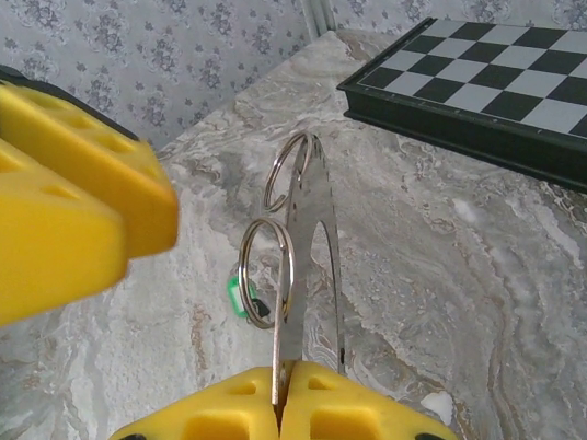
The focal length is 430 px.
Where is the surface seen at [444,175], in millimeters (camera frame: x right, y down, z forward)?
(148, -44, 428)

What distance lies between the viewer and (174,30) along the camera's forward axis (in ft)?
2.129

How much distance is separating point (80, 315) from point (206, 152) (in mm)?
271

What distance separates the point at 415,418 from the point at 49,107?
0.383ft

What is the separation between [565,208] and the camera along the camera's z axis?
36.0 centimetres

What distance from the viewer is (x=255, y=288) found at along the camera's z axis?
0.399m

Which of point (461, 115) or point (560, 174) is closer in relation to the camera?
point (560, 174)

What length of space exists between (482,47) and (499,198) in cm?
20.8

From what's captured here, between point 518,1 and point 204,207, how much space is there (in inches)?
18.09

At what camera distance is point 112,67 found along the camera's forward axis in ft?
2.004

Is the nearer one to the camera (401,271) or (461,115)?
(401,271)

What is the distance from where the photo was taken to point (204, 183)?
0.546 meters

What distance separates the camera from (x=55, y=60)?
22.09 inches

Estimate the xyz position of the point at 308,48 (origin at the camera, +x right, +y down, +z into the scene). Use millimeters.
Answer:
(25, -294, 737)

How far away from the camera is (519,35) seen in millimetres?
488

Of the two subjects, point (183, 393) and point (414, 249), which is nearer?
point (183, 393)

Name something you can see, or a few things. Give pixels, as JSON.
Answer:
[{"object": "keyring", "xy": [288, 291]}]

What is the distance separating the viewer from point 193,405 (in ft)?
0.237
